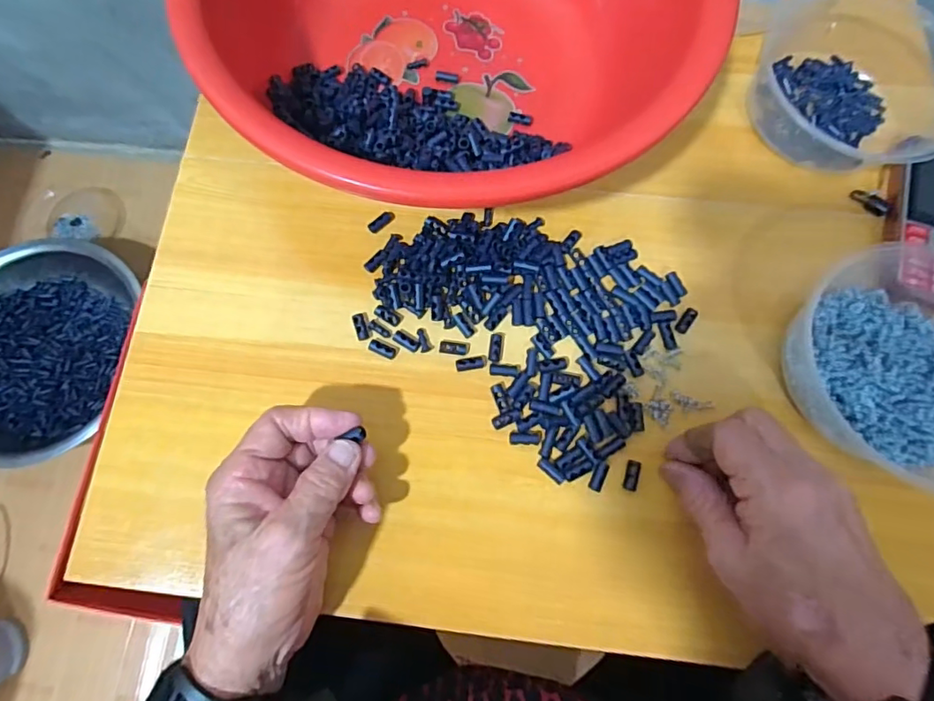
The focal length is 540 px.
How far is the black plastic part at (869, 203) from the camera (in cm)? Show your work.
Edges: (850, 191), (888, 214)
Physical span: about 3.2 cm
Span in the image = sqrt((888 - 850)^2 + (214 - 191)^2) = 44 px
Distance = focal length * physical span / span in the image = 540 * 3.2 / 44 = 39.3 cm
